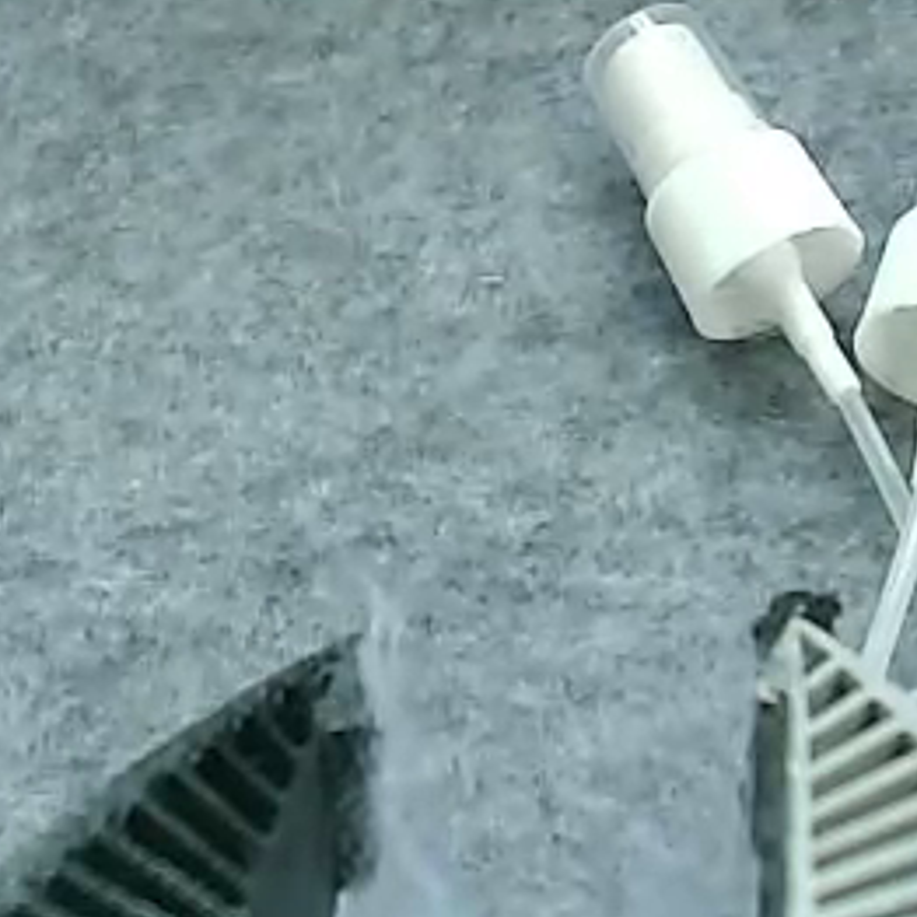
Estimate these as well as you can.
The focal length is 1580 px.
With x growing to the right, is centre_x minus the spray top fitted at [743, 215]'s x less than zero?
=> yes
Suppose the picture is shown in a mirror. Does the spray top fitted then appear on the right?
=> no
